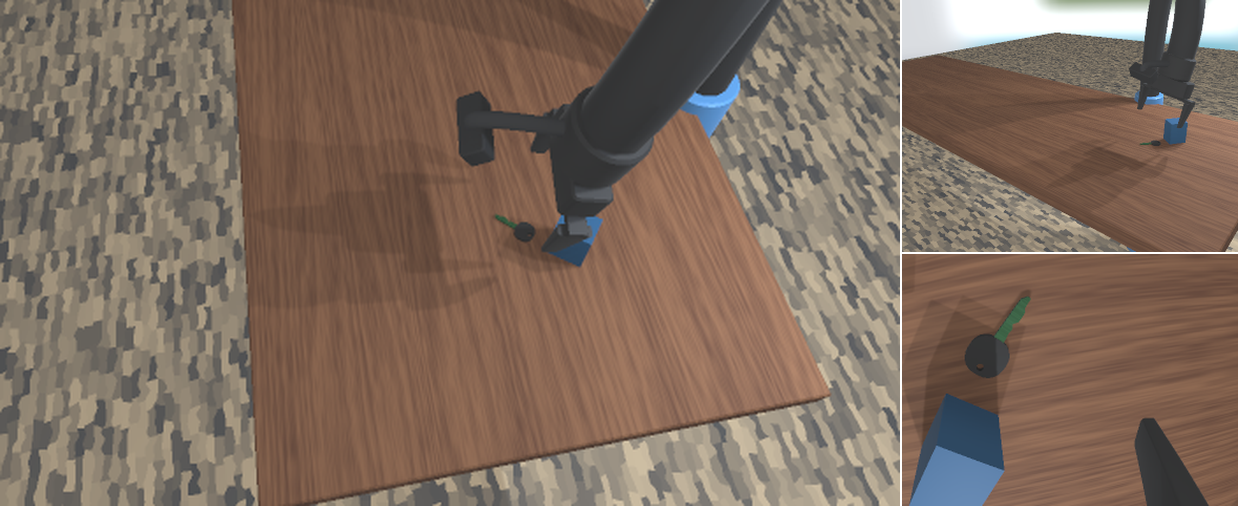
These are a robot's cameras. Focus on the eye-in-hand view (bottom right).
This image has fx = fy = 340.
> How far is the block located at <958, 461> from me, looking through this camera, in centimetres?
13.8 centimetres.
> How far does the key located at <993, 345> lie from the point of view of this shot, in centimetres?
17.0 centimetres.
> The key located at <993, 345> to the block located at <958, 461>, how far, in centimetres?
6.3 centimetres.
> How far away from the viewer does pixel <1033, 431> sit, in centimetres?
20.1 centimetres.
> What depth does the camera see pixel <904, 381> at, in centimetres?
16.8 centimetres.
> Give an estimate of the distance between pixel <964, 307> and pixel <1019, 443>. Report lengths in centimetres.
8.9 centimetres.
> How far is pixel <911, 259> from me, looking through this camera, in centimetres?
14.5 centimetres.
